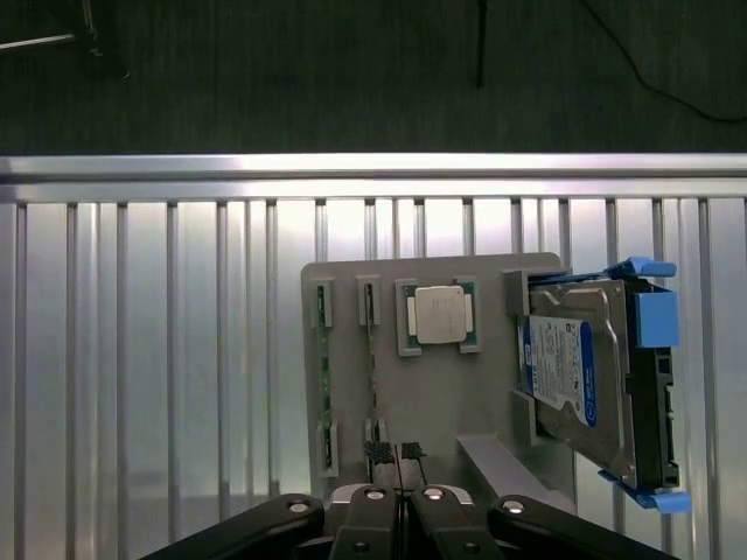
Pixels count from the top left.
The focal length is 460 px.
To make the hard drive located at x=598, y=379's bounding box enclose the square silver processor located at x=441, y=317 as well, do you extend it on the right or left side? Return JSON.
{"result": "left"}
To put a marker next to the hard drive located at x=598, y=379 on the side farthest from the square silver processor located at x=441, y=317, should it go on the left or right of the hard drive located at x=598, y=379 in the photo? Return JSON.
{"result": "right"}
